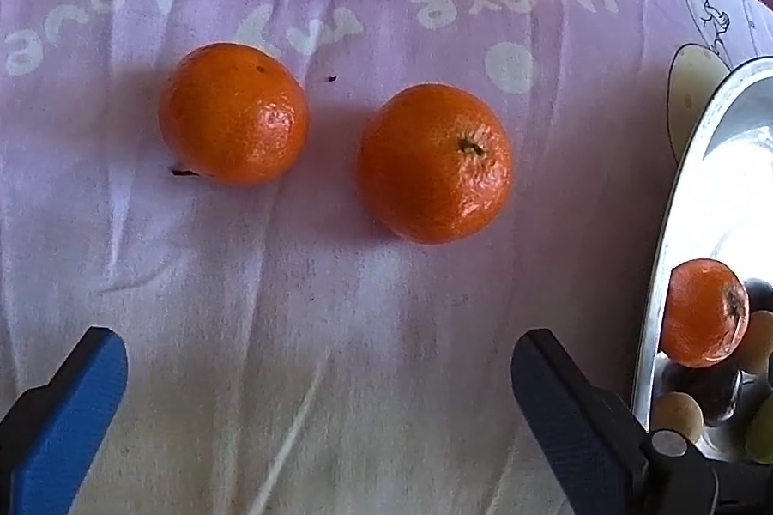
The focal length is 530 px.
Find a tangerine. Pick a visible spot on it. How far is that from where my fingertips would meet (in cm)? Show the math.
Where the fingertips would meet: pixel (316, 328), depth ≈ 13.1 cm
Tangerine: pixel (230, 111), depth ≈ 12.8 cm
Ahead = object depth - fingertip depth = 12.8 - 13.1 = -0.3 cm
Right of the fingertips ≈ -2.1 cm
Down from the fingertips ≈ -5.5 cm
Total distance = √(ahead² + right² + down²) = √((-0.3)² + (-2.1)² + (-5.5)²) = 5.9 cm
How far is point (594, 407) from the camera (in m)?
0.082
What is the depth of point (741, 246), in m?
0.187
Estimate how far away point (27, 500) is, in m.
0.062
